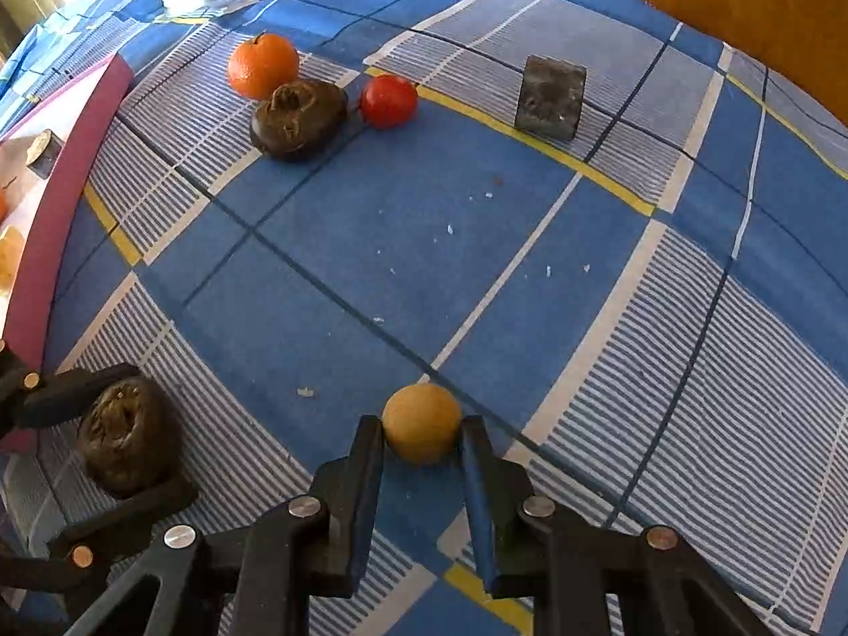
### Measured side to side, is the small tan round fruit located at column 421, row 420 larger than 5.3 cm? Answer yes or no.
No

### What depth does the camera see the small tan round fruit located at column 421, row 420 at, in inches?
It's about 4.4 in away.

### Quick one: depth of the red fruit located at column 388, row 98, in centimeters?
Estimated at 16.4 cm.

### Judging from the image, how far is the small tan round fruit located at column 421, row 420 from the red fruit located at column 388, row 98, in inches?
roughly 5.4 in

